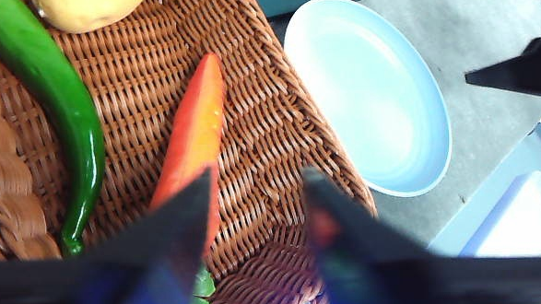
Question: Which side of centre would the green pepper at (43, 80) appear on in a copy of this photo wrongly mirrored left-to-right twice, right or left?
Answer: Left.

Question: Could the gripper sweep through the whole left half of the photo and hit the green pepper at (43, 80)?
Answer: Yes.

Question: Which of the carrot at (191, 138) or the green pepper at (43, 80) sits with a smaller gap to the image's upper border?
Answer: The green pepper.

